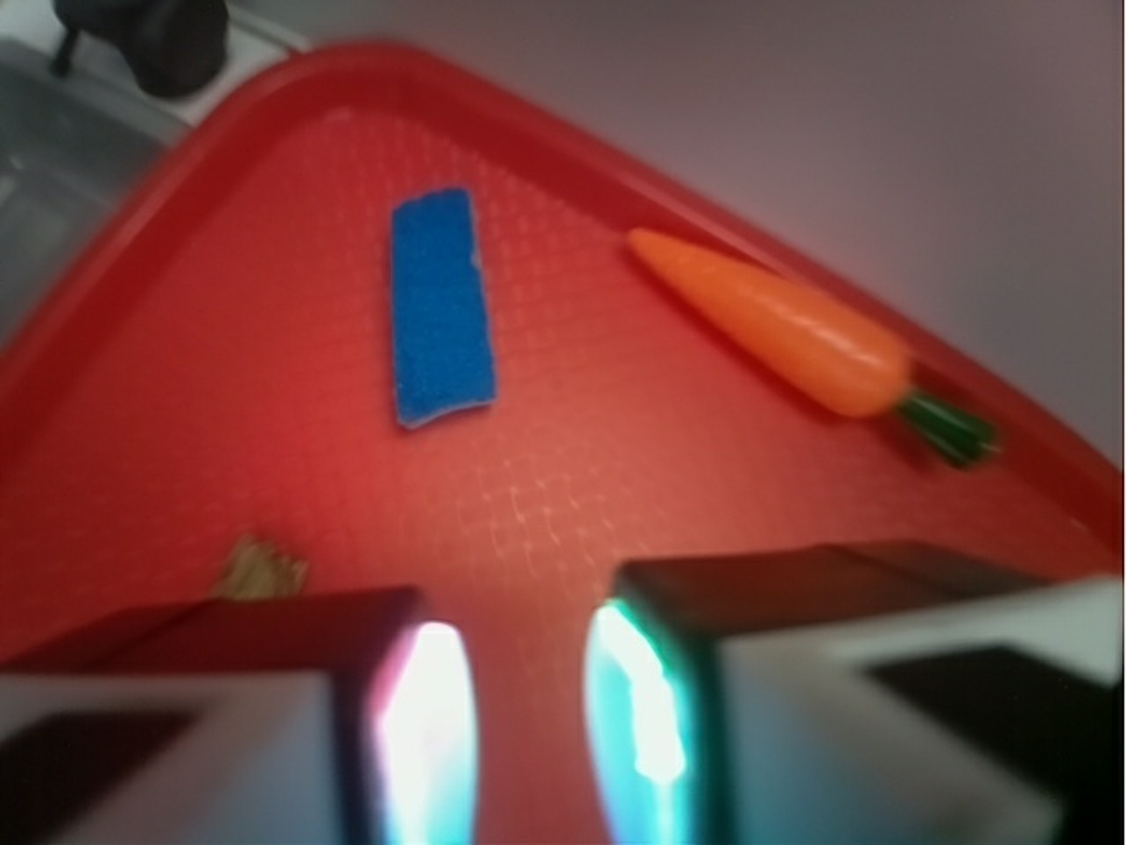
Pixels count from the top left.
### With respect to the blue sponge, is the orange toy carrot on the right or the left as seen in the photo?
right

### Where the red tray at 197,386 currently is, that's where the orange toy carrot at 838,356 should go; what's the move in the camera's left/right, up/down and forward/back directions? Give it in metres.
left 0.195, down 0.009, back 0.001

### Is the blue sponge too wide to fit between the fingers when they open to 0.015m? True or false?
true

